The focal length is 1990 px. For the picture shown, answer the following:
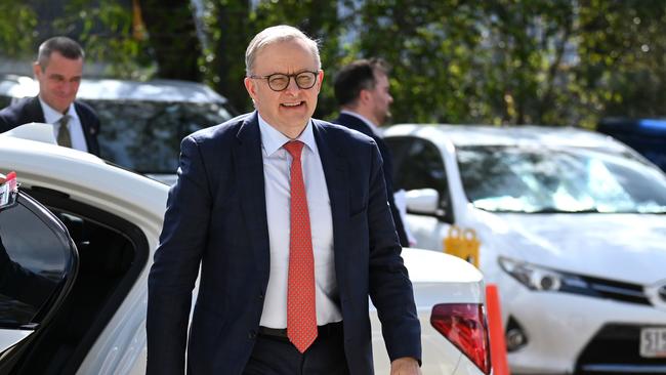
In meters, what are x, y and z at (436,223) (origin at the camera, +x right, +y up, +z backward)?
(0.66, -0.23, -12.58)

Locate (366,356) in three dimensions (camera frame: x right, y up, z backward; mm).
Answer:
(87, -442, -5214)

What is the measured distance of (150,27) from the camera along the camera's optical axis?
1927 centimetres

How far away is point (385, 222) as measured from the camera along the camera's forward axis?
17.8 feet

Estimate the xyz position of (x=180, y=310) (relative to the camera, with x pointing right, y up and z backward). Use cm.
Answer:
(-38, -31, -498)

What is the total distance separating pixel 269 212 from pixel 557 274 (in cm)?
615

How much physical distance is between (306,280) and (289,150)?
37cm

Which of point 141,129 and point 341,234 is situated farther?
point 141,129

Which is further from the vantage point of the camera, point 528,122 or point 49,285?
point 528,122

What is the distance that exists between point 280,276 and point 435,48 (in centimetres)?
1500

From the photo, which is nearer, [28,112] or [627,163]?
[28,112]

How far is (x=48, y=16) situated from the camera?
20.0 meters

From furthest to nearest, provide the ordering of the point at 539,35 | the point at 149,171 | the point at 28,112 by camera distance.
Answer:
the point at 539,35 → the point at 149,171 → the point at 28,112

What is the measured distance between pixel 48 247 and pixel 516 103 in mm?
16621

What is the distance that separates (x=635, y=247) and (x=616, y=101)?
44.7ft

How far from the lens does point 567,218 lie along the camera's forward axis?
39.9 ft

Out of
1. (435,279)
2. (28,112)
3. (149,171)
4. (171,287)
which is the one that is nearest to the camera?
(171,287)

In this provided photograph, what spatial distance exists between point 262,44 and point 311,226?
491 mm

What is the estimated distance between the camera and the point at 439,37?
19904 mm

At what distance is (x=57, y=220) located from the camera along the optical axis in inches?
210

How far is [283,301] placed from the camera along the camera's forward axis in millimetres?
5070

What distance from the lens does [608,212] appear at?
12.6 m

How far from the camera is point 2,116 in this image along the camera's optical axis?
28.6 feet
